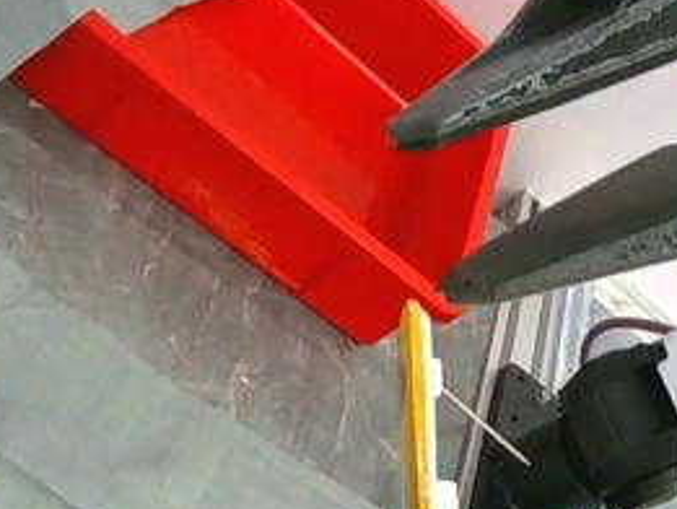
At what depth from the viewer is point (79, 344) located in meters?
0.509

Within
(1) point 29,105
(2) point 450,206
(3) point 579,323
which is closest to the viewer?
(1) point 29,105

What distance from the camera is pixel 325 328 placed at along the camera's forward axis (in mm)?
632

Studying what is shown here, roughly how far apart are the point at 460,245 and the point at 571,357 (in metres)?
0.210

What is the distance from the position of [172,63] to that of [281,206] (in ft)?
0.504

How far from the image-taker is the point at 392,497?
58.6 centimetres

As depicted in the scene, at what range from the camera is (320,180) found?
2.315 ft

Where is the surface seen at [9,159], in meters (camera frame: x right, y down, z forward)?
(-0.168, -0.046, 0.552)

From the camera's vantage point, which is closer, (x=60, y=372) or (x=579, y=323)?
(x=60, y=372)

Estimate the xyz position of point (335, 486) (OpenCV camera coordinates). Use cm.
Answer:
(-0.1, 13.0, 56.1)

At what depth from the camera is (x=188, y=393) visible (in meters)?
0.537

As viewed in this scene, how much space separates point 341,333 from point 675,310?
407 millimetres

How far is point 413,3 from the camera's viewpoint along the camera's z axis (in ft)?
2.553

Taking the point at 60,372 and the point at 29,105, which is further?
the point at 29,105

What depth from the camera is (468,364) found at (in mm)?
704

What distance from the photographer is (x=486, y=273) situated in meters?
0.163

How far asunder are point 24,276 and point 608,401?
31.4 cm

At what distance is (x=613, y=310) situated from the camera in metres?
0.871

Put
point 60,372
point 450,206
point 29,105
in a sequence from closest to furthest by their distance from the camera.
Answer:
point 60,372
point 29,105
point 450,206

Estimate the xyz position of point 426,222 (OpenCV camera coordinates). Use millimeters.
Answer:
(60, -21, 695)

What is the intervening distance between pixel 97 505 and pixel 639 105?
0.544 metres

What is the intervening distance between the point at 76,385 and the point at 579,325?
18.15 inches
